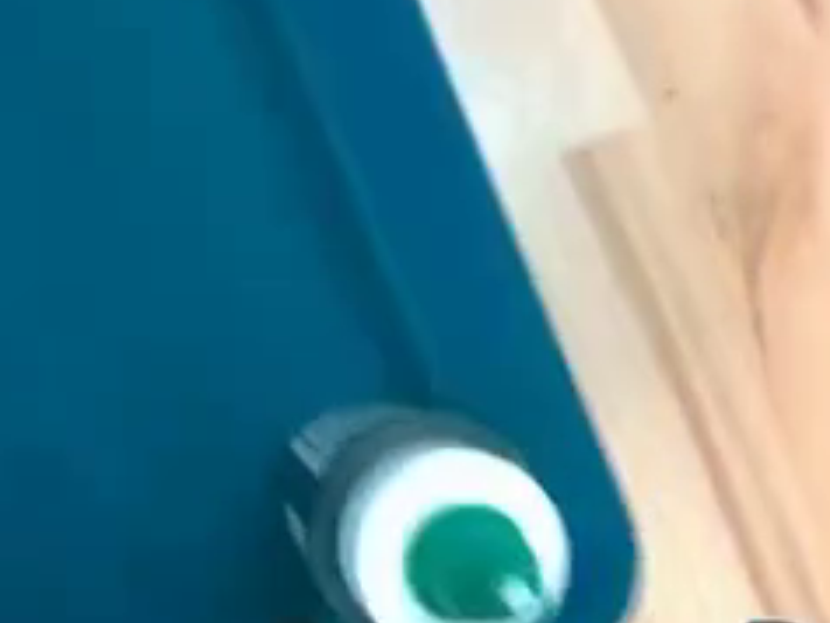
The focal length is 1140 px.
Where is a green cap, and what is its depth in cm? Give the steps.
Location: (474, 565)
Edge pixels: (407, 563), (537, 563)
Span in the image = 537 − 407 = 130 px
Real span ≈ 1.6 cm
Distance from the camera = focal length × real span / span in the image = 1140 × 1.6 / 130 = 14.0 cm
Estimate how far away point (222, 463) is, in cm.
23.7
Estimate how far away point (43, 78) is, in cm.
22.5
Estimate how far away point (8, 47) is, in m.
0.224
